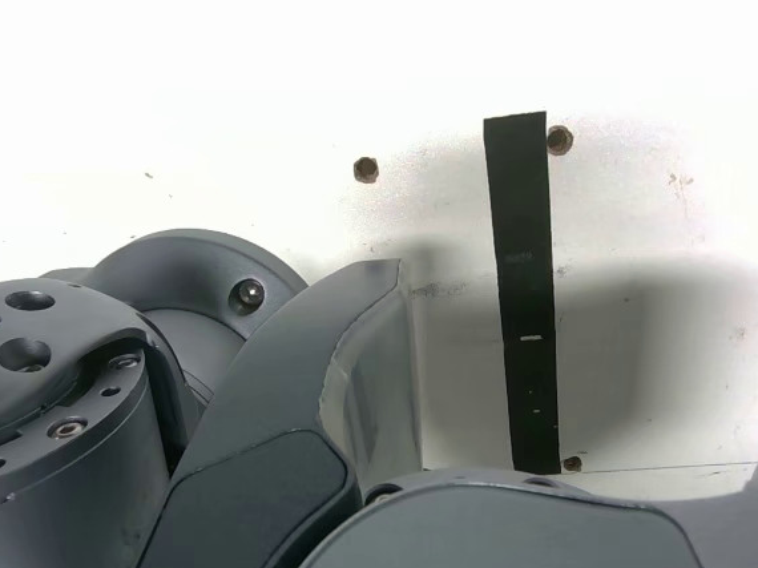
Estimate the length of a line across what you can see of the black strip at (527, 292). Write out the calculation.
Actual size: about 2.0 cm
Opposite edges: (499, 294), (553, 292)
Size in the image = sqrt((553 - 499)^2 + (294 - 292)^2) = 54 px
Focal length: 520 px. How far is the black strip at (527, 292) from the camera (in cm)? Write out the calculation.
Distance = focal length * actual size / size in the image = 520 * 2.0 / 54 = 19.3 cm
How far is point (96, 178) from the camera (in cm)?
18.4
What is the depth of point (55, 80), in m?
0.171
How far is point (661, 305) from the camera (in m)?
0.190
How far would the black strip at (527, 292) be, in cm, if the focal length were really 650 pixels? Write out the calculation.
Distance = focal length * actual size / size in the image = 650 * 2.0 / 54 = 24.1 cm
